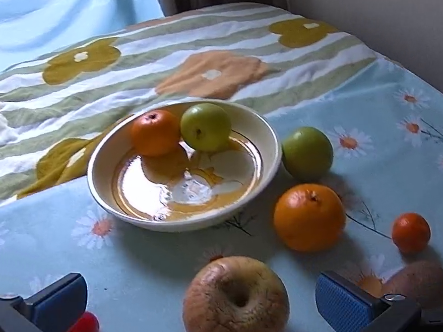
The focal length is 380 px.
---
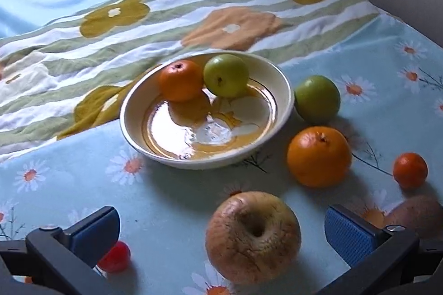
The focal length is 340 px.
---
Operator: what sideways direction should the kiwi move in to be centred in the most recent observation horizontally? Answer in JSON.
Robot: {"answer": "left"}
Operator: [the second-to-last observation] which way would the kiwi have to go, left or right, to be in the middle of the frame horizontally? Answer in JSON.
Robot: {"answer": "left"}
